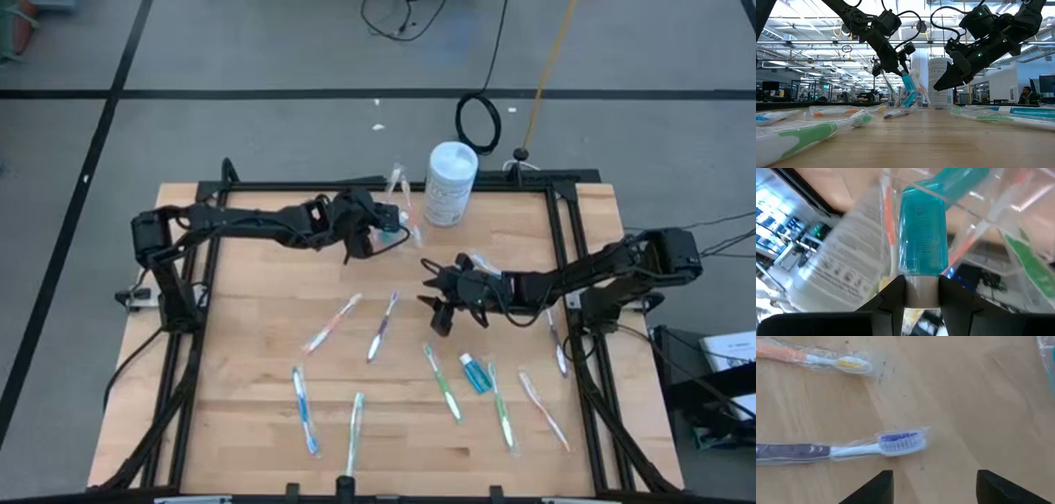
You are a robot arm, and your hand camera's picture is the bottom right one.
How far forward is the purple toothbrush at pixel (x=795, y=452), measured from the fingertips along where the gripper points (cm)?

7.4 centimetres

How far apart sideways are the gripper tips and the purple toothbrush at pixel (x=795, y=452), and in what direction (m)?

0.087 metres to the left

